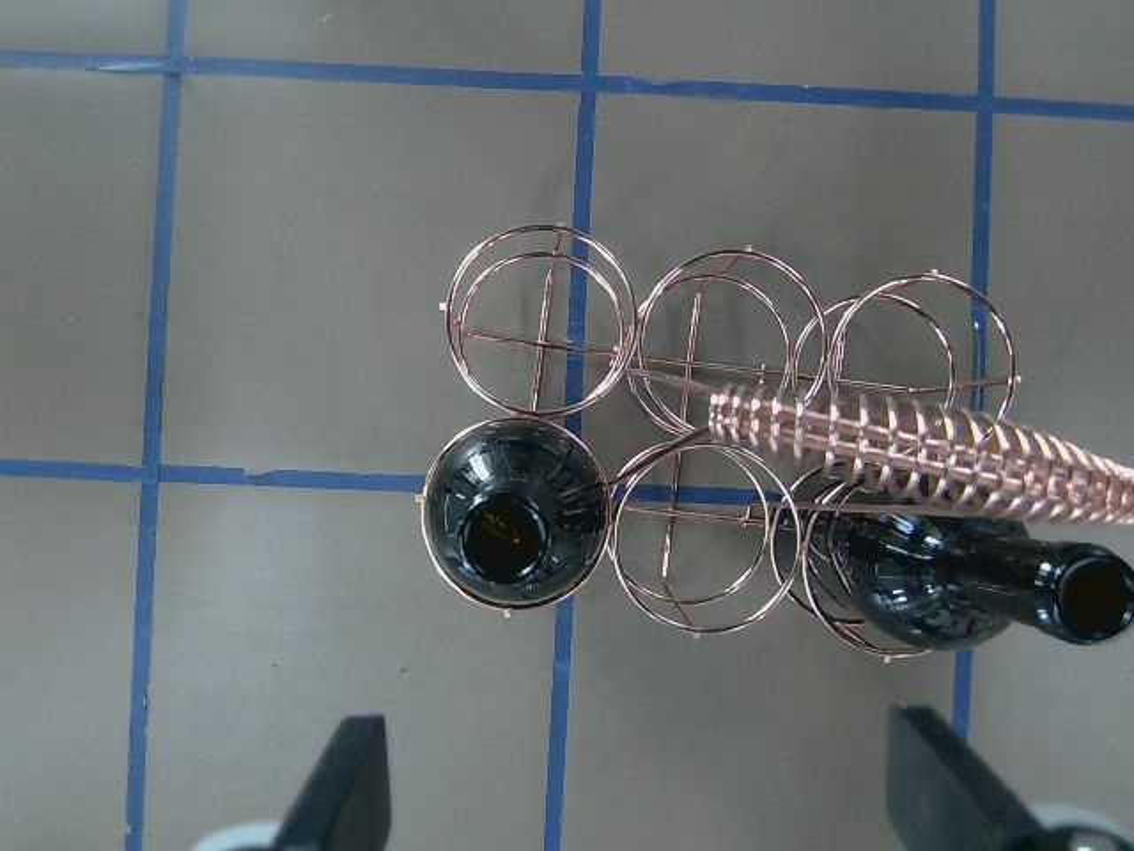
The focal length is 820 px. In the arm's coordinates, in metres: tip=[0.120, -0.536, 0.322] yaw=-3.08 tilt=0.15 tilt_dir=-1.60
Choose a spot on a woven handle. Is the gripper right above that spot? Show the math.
Woven handle: pixel (922, 452)
Going straight down, the gripper lands at: (586, 554)
Error right in the image ≈ 0.057 m
Error up in the image ≈ 0.053 m
Image right, in the arm's axes = (cos(yaw), sin(yaw)) = (cos(-3.08), sin(-3.08)) = (-0.998, -0.062)
Image up, in the arm's axes = (-sin(yaw), cos(yaw)) = (0.062, -0.998)
Move = error right × image right + error up × image up = 0.057 × (-0.998, -0.062) + 0.053 × (0.062, -0.998) = (-0.054, -0.056) m
New position = tip + move = (0.120, -0.536) + (-0.054, -0.056) = (0.066, -0.592) m
Distance to move = √((-0.054)² + (-0.056)²) = 0.078 m
Lined up (within 0.02 m)? 0.078 ≥ 0.02, so no
